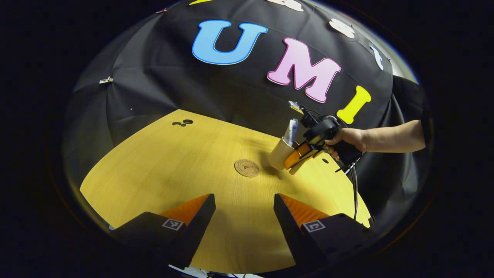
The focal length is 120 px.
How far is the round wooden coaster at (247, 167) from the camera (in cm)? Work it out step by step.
True size ≈ 9.0 cm
Edges: (234, 164), (259, 171)
Size in the image = √((259 - 234)² + (171 - 164)²) = 26 px
Distance = focal length × true size / size in the image = 120 × 9.0 / 26 = 41.5 cm
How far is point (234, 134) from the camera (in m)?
0.60
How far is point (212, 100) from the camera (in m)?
0.59
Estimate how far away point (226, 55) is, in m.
0.42
